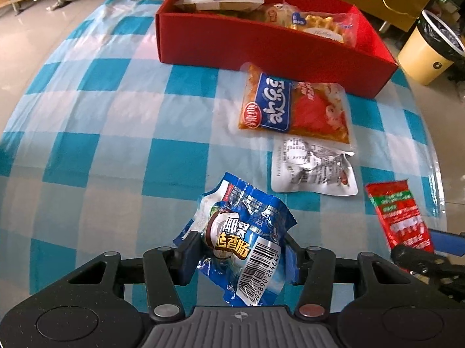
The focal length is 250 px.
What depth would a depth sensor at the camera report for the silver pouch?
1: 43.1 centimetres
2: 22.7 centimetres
2
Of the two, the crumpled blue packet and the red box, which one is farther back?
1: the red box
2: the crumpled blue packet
1
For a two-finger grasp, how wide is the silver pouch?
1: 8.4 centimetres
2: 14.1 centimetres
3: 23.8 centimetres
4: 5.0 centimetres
4
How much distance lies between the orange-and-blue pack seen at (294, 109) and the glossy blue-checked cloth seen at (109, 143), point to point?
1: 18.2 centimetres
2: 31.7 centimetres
1
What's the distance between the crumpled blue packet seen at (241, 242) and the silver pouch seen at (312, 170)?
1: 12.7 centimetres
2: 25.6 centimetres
1
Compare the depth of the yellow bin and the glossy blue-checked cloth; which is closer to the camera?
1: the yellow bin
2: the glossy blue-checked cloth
2
